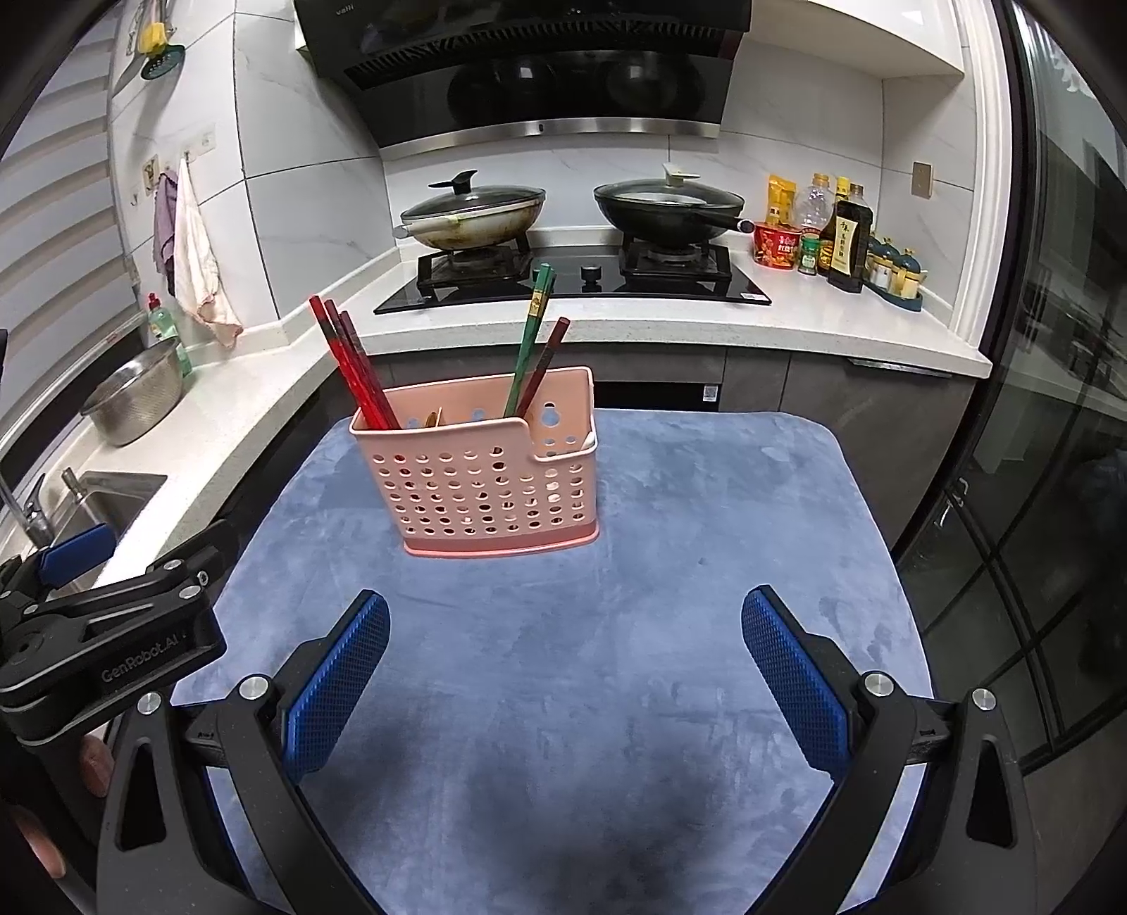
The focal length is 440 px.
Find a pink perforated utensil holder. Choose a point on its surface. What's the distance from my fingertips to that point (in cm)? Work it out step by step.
Where the fingertips would meet: pixel (570, 594), depth: about 12.9 cm
Pink perforated utensil holder: pixel (479, 484), depth: about 33.6 cm
Ahead = object depth - fingertip depth = 33.6 - 12.9 = 20.7 cm
Right of the fingertips: about -6.9 cm
Down from the fingertips: about -2.8 cm
Straight-line distance = sqrt(ahead^2 + right^2 + down^2) = sqrt(20.7^2 + (-6.9)^2 + (-2.8)^2) = 22.0 cm
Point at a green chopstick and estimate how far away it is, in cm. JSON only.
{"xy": [546, 277], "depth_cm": 29.1}
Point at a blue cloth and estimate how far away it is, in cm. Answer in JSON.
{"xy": [565, 732], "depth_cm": 26.9}
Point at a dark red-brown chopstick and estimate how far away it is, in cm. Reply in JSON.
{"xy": [522, 405], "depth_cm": 34.1}
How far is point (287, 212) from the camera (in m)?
0.62
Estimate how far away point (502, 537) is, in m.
0.38
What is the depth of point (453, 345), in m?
0.70
